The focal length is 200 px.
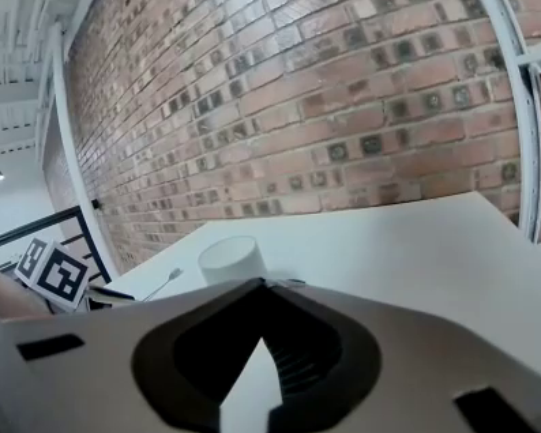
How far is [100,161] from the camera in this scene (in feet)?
3.740

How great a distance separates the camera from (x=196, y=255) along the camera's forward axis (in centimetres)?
51.0

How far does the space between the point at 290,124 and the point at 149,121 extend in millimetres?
645

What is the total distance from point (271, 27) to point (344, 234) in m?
0.531

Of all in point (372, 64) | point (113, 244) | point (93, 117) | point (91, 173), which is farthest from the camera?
point (113, 244)

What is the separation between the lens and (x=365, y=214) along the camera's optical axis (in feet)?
1.505

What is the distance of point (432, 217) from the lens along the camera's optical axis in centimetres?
34.7

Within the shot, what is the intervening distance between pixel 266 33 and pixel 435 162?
0.518 meters

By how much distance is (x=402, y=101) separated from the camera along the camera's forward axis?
0.349 m

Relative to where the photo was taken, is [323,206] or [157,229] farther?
[157,229]

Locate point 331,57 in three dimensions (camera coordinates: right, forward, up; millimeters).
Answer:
(145, 368, 351)

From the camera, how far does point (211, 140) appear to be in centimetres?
61.6

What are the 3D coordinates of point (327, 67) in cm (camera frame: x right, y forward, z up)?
(13.6, 38.2, 33.4)

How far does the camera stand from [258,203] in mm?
632

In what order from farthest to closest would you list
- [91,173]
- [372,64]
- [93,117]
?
1. [91,173]
2. [93,117]
3. [372,64]

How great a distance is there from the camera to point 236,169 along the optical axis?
617 millimetres

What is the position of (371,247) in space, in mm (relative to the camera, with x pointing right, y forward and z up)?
(174, 343, -57)

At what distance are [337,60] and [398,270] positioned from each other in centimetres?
43.5

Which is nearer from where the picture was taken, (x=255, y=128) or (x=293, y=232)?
(x=293, y=232)

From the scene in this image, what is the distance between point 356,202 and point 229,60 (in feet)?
1.727

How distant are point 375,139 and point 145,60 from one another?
918mm

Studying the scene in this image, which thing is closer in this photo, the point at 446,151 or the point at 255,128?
the point at 446,151

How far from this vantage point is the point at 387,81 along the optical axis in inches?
13.50
